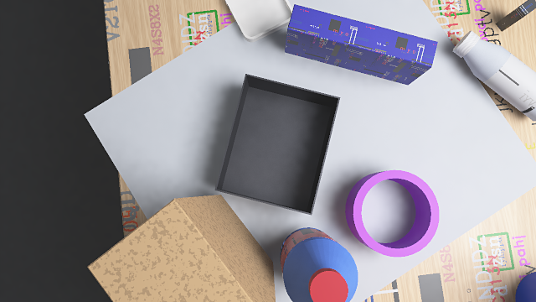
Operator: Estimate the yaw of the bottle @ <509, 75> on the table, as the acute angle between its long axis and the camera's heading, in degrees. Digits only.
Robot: 50
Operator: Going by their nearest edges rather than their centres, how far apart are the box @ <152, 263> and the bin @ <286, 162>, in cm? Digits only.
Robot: 0.5
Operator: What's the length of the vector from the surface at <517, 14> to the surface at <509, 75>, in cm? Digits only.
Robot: 7.2
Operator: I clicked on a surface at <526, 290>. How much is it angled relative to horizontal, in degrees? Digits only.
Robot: 90
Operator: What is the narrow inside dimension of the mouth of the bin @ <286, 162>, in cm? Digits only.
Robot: 10.5
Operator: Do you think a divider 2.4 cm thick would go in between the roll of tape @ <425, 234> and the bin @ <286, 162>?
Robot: Yes
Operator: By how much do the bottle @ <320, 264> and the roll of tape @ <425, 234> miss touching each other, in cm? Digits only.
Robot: 2.5
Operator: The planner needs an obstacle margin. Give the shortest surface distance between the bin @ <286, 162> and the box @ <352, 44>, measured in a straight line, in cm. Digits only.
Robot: 5.0
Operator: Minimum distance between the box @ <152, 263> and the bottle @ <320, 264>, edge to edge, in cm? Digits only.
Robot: 0.9
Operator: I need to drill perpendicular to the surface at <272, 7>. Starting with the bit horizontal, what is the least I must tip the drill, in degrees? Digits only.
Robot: 90
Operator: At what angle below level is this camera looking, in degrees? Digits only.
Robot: 85
